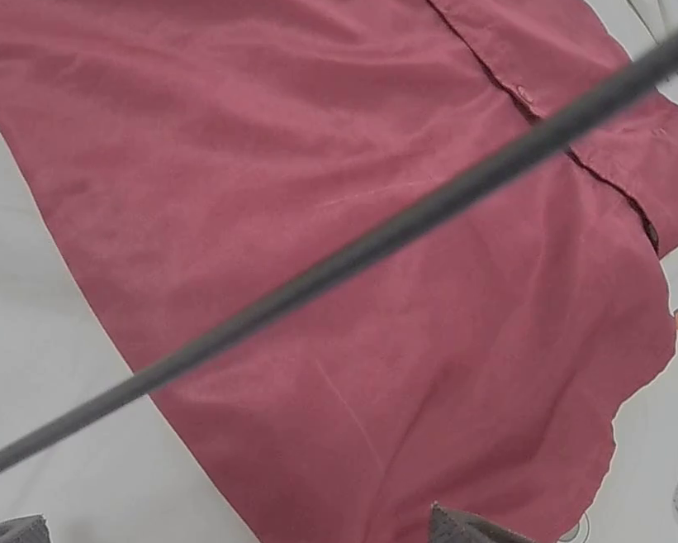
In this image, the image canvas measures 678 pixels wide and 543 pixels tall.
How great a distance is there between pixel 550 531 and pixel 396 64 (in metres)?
0.21

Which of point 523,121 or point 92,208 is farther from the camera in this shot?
point 523,121

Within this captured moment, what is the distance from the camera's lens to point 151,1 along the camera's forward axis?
14.4 cm

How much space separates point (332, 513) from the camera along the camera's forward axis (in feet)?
0.35

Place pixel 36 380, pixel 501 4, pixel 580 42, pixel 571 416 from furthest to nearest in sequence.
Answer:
pixel 580 42
pixel 501 4
pixel 571 416
pixel 36 380

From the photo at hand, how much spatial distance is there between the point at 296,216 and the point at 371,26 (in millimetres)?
119

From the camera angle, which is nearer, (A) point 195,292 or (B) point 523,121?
(A) point 195,292

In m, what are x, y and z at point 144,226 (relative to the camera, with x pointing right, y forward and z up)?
(-0.054, 0.111, 0.014)

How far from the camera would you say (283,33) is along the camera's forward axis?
168 mm

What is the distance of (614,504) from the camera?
0.20 metres

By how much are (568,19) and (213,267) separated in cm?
36.2

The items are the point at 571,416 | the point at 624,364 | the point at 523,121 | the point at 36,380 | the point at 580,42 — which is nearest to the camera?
the point at 36,380

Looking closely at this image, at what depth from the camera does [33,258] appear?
0.10 metres

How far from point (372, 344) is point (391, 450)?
3.2cm

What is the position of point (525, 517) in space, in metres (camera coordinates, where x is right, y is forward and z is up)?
(0.076, 0.147, -0.091)

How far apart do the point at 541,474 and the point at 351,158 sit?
14.1 cm

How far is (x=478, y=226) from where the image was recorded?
0.17m

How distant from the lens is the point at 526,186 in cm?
20.1

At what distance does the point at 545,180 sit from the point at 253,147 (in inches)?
5.86

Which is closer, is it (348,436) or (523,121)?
(348,436)

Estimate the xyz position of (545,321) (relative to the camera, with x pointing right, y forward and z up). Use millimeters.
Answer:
(87, 175, -19)

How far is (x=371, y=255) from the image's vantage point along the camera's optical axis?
0.14 metres

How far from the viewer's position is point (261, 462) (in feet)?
0.35
